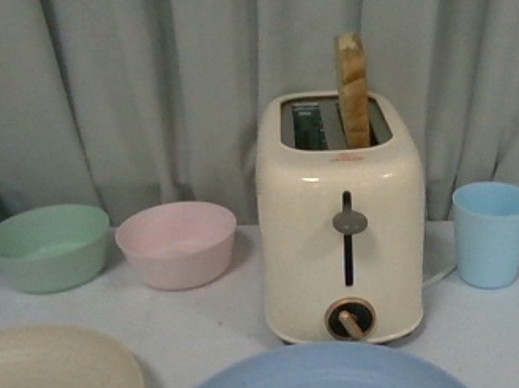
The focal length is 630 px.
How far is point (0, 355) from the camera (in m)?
0.521
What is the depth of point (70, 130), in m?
0.659
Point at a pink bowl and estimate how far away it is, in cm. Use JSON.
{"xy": [169, 227], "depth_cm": 68.4}
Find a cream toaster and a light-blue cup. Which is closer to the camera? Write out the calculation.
Cream toaster: at (341, 210), depth: about 45.7 cm
Light-blue cup: at (488, 251), depth: about 59.3 cm
Comparison: 45.7 < 59.3
Answer: cream toaster
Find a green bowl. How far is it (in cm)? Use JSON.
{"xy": [71, 231], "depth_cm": 68.8}
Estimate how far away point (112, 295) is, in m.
0.619
